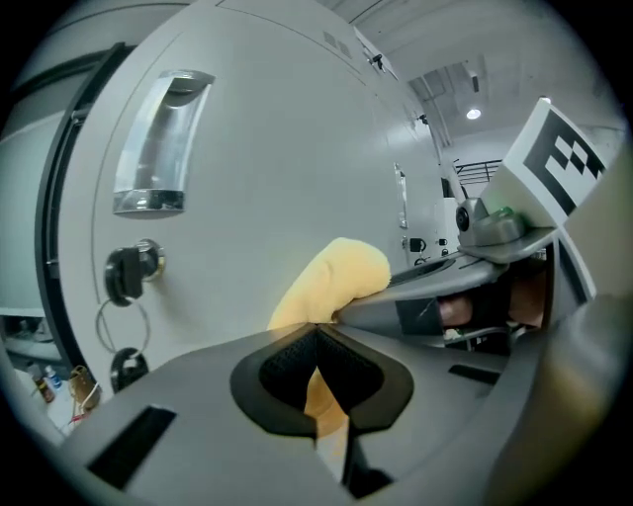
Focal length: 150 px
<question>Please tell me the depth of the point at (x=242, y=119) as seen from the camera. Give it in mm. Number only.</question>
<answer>77</answer>
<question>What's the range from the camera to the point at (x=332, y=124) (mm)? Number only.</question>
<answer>126</answer>
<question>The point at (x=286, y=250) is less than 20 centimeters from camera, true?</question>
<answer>Yes.</answer>
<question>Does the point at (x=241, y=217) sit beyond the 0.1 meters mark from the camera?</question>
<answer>No.</answer>
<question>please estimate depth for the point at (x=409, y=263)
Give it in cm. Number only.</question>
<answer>25.5</answer>
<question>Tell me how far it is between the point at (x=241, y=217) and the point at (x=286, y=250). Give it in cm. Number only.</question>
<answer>3.7</answer>
